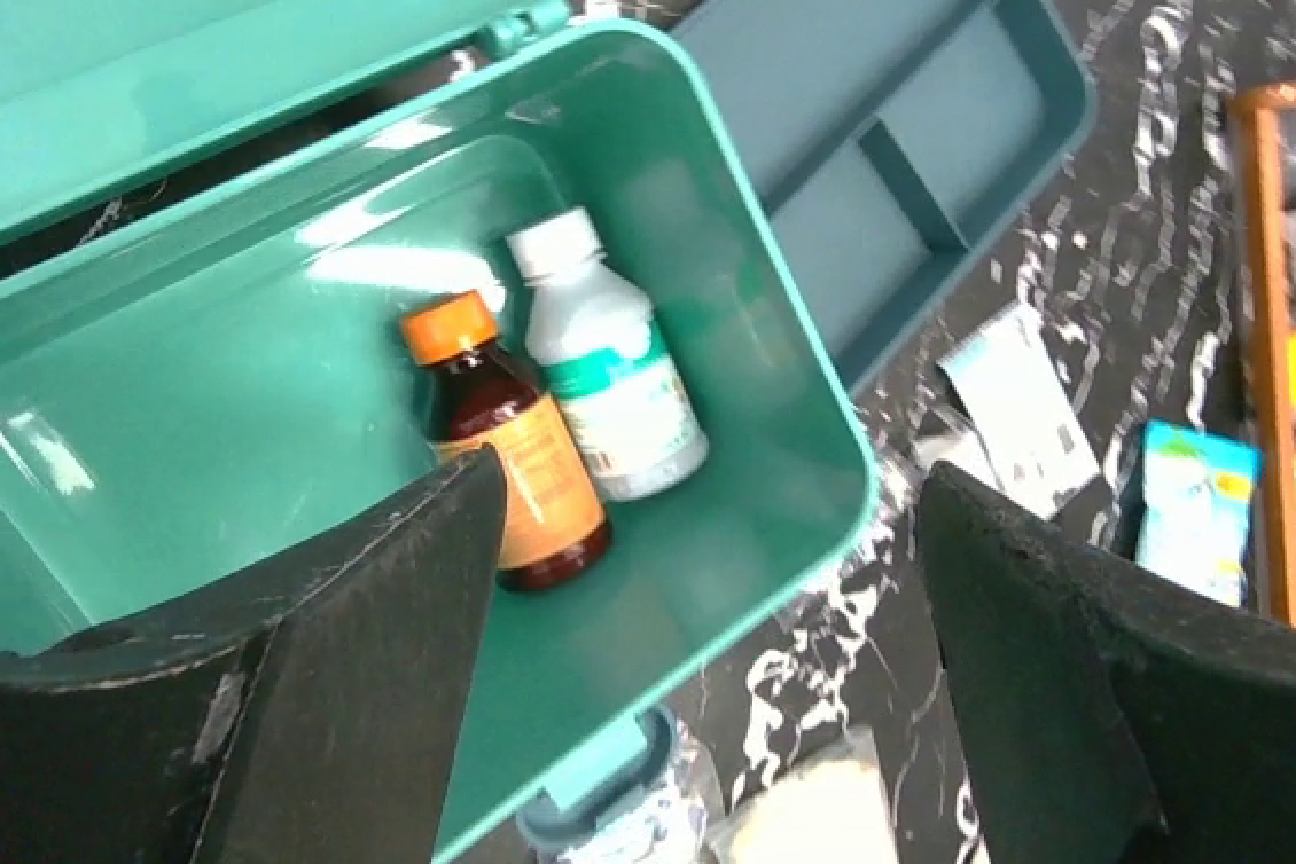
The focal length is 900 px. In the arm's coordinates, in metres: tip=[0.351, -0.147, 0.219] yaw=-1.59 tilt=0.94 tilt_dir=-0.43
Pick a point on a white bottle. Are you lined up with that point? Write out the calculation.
White bottle: at (592, 335)
Spot straight below the gripper: (484, 408)
Gap right in the image ≈ 0.036 m
Gap up in the image ≈ 0.023 m
Image right, in the arm's axes = (cos(yaw), sin(yaw)) = (cos(-1.59), sin(-1.59)) = (-0.019, -1.000)
Image up, in the arm's axes = (-sin(yaw), cos(yaw)) = (1.000, -0.019)
Move = gap right · image right + gap up · image up = 0.036 · (-0.019, -1.000) + 0.023 · (1.000, -0.019) = (0.022, -0.036) m
New position = tip + move = (0.351, -0.147) + (0.022, -0.036) = (0.373, -0.183) m
Distance to move = √(0.022² + (-0.036)²) = 0.042 m
Lined up (within 0.02 m)? 0.042 ≥ 0.02, so no
